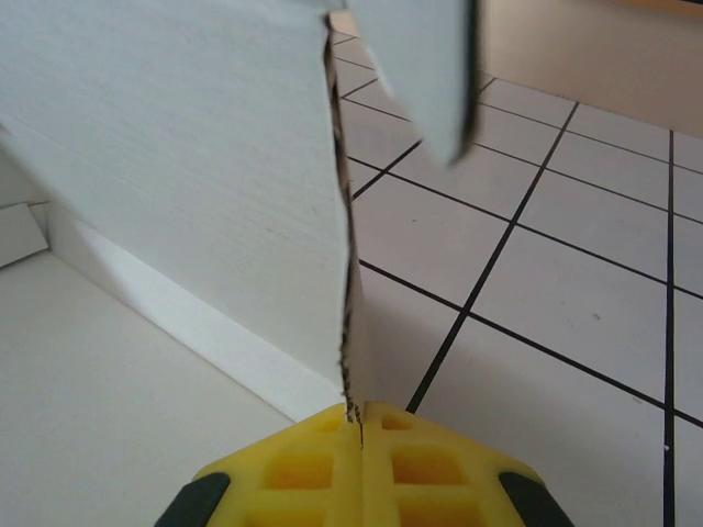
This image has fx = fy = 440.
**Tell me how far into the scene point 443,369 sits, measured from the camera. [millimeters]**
198 millimeters

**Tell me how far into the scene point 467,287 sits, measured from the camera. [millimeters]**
241 millimeters

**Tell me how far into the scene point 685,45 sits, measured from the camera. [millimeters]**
424 millimeters

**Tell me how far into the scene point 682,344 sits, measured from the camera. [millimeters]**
227 millimeters

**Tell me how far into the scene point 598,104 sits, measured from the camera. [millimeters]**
486 millimeters

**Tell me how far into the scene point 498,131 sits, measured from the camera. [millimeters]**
407 millimeters

